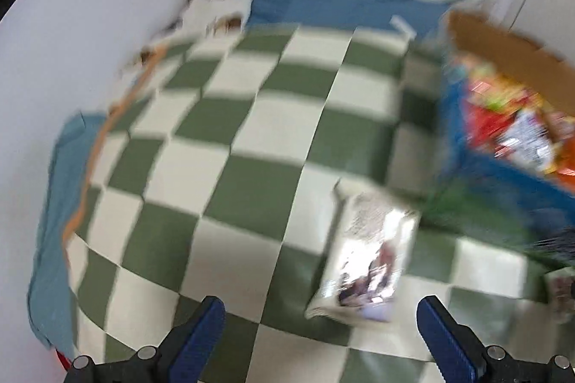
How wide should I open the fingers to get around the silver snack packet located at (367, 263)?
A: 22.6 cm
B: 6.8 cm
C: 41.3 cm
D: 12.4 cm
B
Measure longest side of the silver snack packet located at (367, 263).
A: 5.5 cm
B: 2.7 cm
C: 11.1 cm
C
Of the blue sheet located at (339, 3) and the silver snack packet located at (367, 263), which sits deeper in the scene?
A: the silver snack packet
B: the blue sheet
B
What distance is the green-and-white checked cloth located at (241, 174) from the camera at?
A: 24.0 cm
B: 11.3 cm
A
